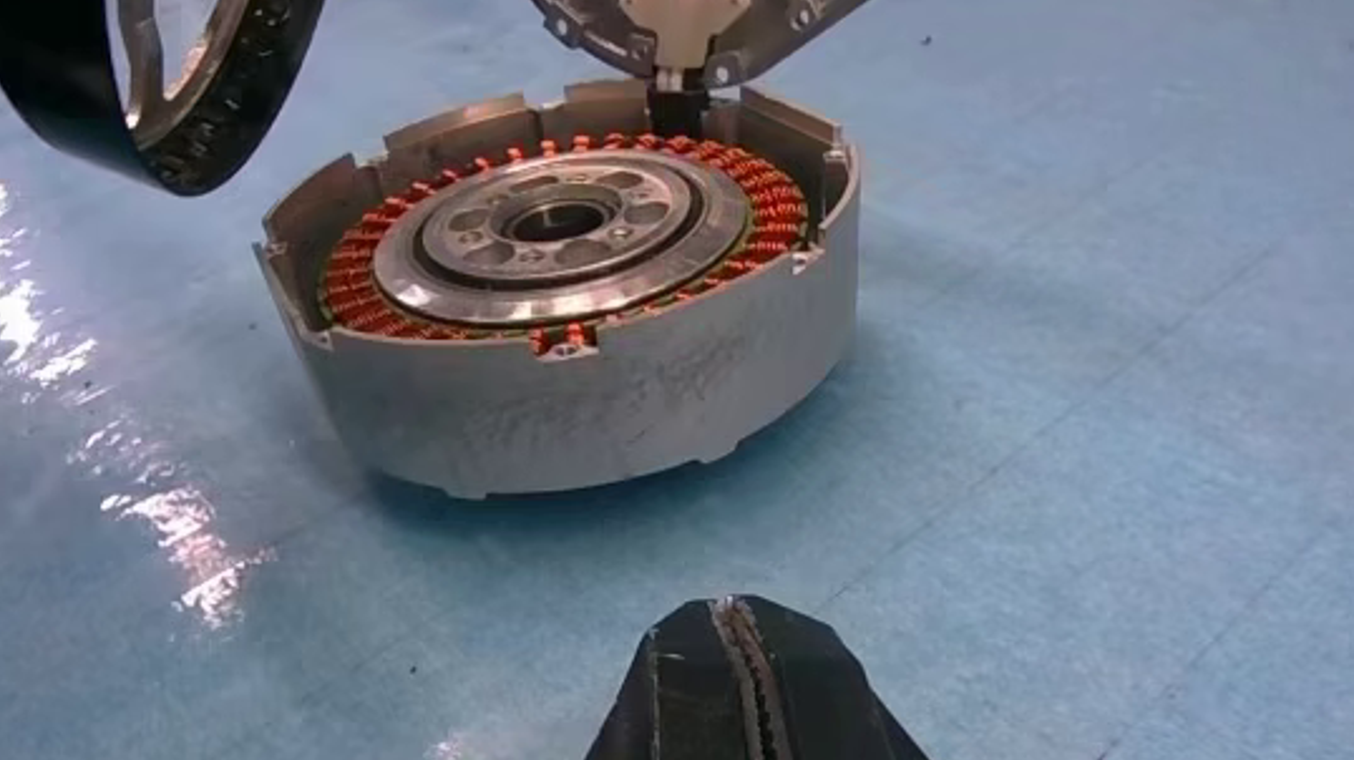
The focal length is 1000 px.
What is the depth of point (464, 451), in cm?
15.6
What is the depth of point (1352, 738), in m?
0.123
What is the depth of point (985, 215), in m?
0.230
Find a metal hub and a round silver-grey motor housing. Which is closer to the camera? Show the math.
Metal hub: at (577, 232), depth ≈ 17.8 cm
Round silver-grey motor housing: at (499, 413), depth ≈ 15.0 cm
Comparison: 15.0 < 17.8
Closer: round silver-grey motor housing
